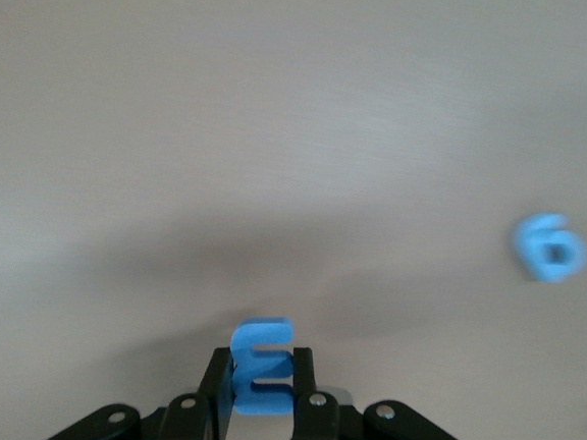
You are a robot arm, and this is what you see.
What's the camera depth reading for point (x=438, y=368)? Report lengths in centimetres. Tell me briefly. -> Looks like 20.4 centimeters.
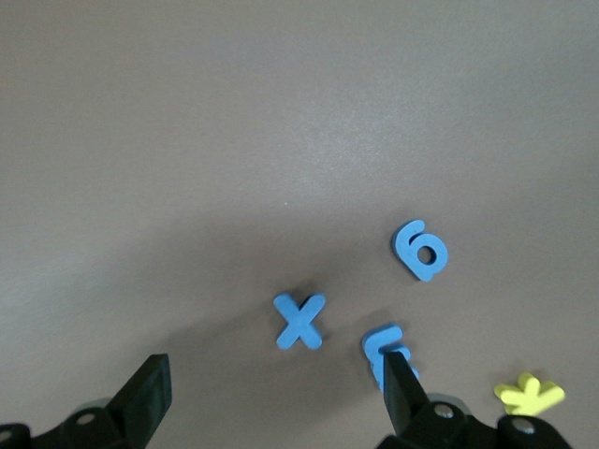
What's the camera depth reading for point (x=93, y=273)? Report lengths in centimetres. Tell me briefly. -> Looks like 21.3 centimeters.
